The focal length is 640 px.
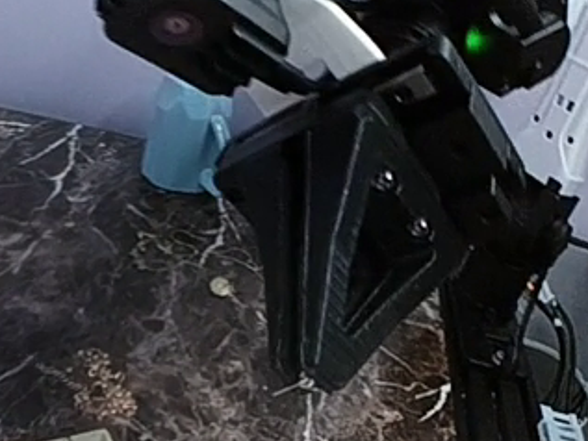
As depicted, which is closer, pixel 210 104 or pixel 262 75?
pixel 262 75

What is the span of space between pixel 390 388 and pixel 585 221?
1.529ft

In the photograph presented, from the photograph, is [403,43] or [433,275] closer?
[433,275]

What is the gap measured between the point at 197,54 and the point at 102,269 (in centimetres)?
34.5

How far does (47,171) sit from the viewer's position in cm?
59.3

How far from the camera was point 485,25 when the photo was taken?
0.285m

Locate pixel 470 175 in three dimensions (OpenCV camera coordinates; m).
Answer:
(0.059, -0.016, 0.209)

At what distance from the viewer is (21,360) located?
1.282 feet

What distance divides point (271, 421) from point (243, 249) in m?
0.196

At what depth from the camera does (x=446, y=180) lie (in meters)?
0.212

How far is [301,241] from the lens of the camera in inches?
7.44

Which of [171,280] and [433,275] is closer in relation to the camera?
[433,275]

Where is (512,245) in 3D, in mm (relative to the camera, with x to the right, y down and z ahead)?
(186, 17, 521)

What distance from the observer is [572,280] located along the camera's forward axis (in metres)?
0.705

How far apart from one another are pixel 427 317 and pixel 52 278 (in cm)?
32.6

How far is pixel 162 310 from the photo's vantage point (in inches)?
18.66

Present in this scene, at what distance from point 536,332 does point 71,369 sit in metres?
0.436

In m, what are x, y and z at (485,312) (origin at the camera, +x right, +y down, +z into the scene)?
(0.178, 0.080, 0.569)

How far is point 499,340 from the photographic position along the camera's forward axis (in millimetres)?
542

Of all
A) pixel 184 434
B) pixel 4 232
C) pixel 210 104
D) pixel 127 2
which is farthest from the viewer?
pixel 210 104

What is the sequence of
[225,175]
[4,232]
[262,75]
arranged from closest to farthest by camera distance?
[262,75], [225,175], [4,232]

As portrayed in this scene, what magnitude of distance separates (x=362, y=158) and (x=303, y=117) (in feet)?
0.111

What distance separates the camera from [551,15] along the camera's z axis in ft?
0.974
